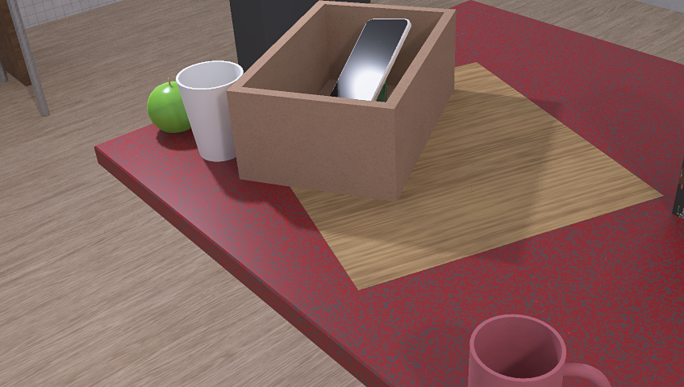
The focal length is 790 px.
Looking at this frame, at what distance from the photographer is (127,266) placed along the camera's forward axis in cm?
190.7

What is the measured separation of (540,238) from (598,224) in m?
0.069

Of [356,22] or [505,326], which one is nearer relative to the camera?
[505,326]

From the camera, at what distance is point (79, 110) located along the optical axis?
2.635m

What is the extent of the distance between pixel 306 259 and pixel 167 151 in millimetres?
309

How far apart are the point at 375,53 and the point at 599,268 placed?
42.0 centimetres

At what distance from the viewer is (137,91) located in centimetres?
273.0

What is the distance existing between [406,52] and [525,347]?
599mm

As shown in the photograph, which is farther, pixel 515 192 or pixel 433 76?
pixel 433 76

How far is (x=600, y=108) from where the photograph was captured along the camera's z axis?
1066mm

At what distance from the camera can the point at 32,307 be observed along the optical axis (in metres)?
1.799

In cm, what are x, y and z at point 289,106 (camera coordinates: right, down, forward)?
(-5.8, -9.8, 88.3)

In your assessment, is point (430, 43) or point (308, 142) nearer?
point (308, 142)

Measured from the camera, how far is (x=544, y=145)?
99.3 centimetres

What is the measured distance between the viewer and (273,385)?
5.110 ft

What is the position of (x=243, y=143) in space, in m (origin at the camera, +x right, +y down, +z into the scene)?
(-0.117, -0.059, 0.936)

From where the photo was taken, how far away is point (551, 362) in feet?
1.970
